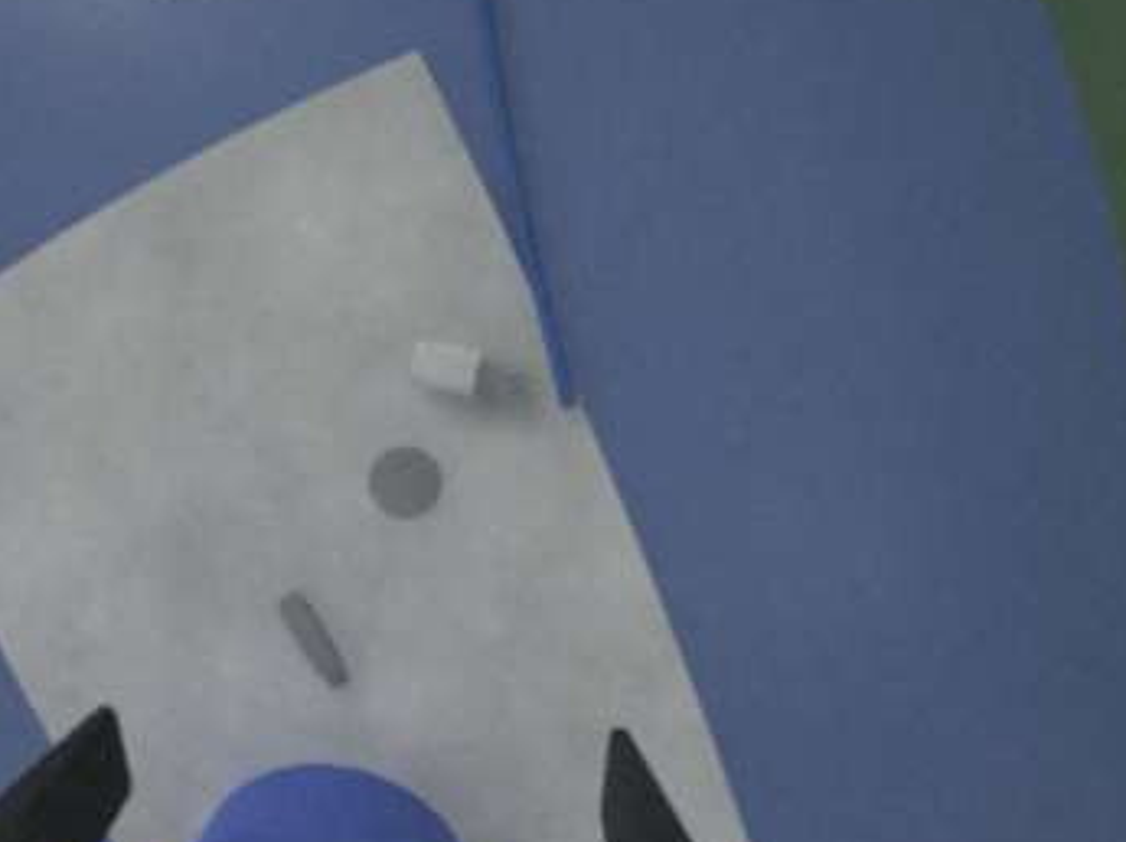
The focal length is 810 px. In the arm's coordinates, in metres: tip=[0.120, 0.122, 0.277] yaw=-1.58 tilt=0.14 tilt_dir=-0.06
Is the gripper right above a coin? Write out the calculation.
Coin: at (406, 481)
Spot straight below the gripper: (428, 527)
Gap right in the picture: about -0.008 m
Gap up in the picture: about 0.017 m
Picture right, in the arm's axes = (cos(yaw), sin(yaw)) = (cos(-1.58), sin(-1.58)) = (-0.009, -1.000)
Picture up, in the arm's axes = (-sin(yaw), cos(yaw)) = (1.000, -0.009)
Move = gap right * picture right + gap up * picture up = -0.008 * (-0.009, -1.000) + 0.017 * (1.000, -0.009) = (0.017, 0.008) m
Goal = tip + move = (0.120, 0.122) + (0.017, 0.008) = (0.137, 0.130) m
Distance to move = sqrt(0.017^2 + 0.008^2) = 0.019 m
Lined up (within 0.02 m)? 0.019 < 0.02, so yes
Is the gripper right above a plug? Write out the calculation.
Plug: at (465, 370)
Spot straight below the gripper: (428, 527)
Gap right in the picture: about 0.011 m
Gap up in the picture: about 0.055 m
Picture right, in the arm's axes = (cos(yaw), sin(yaw)) = (cos(-1.58), sin(-1.58)) = (-0.009, -1.000)
Picture up, in the arm's axes = (-sin(yaw), cos(yaw)) = (1.000, -0.009)
Move = gap right * picture right + gap up * picture up = 0.011 * (-0.009, -1.000) + 0.055 * (1.000, -0.009) = (0.055, -0.011) m
Goal = tip + move = (0.120, 0.122) + (0.055, -0.011) = (0.175, 0.111) m
Distance to move = sqrt(0.055^2 + (-0.011)^2) = 0.056 m
Lined up (within 0.02 m)? 0.056 >= 0.02, so no
